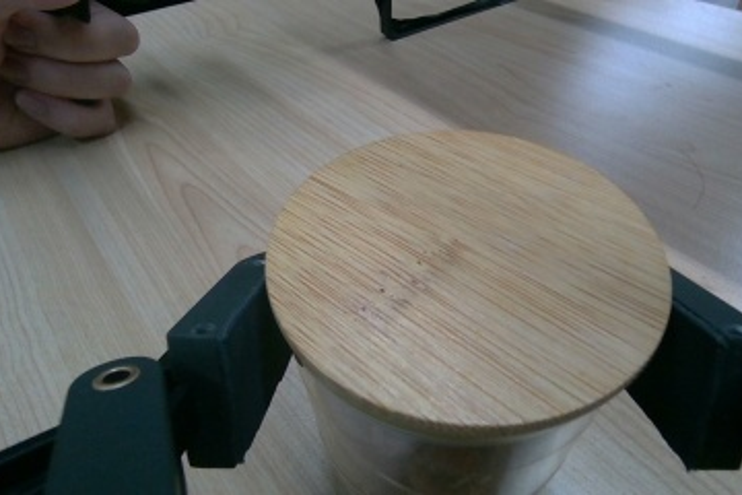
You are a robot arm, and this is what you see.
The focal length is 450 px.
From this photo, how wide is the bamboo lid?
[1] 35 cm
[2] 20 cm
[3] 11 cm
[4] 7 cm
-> 4
